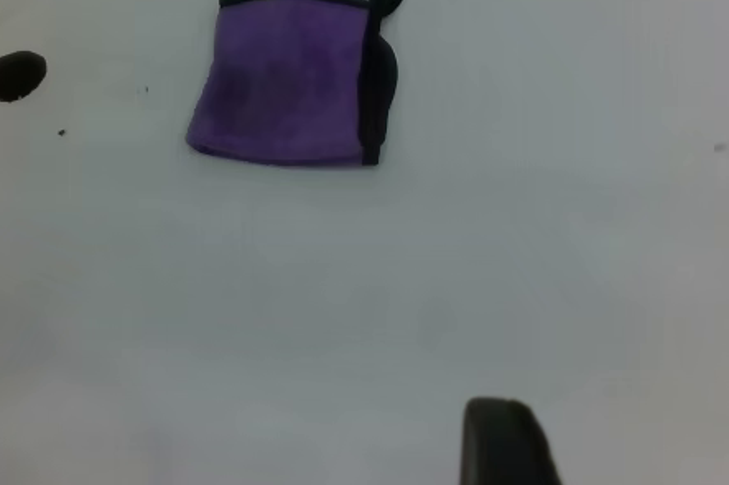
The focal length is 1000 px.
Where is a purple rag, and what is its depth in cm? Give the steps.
Position in the image: (298, 91)
Opposite edges: (215, 58), (395, 76)
Span in the image = sqrt((395 - 215)**2 + (76 - 58)**2) = 181 px
True span ~ 10.8 cm
Depth = focal length * true span / span in the image = 1000 * 10.8 / 181 = 59.7 cm
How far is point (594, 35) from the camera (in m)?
0.593
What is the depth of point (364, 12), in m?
0.607
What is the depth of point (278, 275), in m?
0.532
